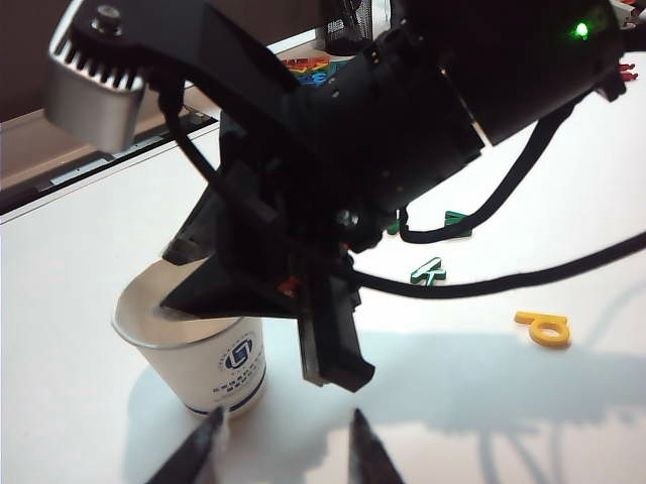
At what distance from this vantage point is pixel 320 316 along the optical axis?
5.67 inches

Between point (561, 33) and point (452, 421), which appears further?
point (452, 421)

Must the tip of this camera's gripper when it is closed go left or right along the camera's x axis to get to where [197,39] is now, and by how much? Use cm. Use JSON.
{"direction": "left", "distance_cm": 2.9}

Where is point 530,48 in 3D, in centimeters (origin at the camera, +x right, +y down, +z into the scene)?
(5.7, -5.6, 13.2)

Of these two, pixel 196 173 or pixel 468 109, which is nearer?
pixel 468 109

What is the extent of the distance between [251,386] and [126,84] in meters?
0.188

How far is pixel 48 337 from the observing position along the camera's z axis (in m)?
0.334

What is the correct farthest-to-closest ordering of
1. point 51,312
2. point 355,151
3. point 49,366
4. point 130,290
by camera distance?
point 51,312 > point 49,366 > point 130,290 > point 355,151

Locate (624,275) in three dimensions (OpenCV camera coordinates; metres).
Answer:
(0.213, 0.024, 0.335)

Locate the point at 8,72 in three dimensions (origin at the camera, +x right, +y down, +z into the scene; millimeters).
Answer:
(-365, -194, 517)

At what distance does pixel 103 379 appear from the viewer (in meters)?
0.302

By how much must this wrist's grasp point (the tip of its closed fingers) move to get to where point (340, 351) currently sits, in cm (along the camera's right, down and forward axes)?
(1.2, -0.6, 3.9)

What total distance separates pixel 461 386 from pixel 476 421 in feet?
0.075

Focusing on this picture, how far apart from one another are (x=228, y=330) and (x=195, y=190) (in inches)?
11.28

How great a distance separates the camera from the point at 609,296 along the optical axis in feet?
1.054

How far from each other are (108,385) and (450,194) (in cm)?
32.0

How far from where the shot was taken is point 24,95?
0.539 meters

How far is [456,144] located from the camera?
15.2 cm

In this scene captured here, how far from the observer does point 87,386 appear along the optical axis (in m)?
0.299

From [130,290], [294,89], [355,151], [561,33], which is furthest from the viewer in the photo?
[130,290]

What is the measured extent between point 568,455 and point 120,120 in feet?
0.857

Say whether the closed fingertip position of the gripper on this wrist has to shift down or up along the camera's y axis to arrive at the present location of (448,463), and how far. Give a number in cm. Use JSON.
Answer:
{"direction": "down", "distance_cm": 7.9}

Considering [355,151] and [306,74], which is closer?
[355,151]

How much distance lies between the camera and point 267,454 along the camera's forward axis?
0.255m

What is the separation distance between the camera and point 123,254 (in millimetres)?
401

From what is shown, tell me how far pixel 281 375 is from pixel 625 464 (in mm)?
195

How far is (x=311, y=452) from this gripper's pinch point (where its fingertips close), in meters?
0.178
